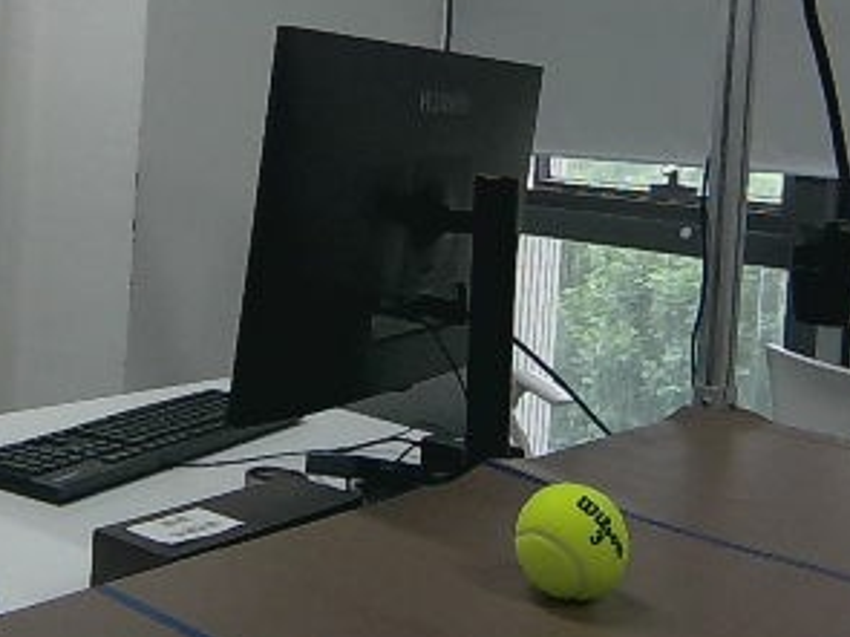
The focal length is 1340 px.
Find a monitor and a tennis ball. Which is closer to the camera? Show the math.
Monitor: at (381, 134), depth: about 115.8 cm
Tennis ball: at (571, 543), depth: about 79.4 cm
Compare the depths: 79.4 < 115.8
Closer to the camera: tennis ball
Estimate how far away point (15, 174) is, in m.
2.578
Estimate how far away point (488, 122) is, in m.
1.326
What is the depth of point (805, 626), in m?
0.792
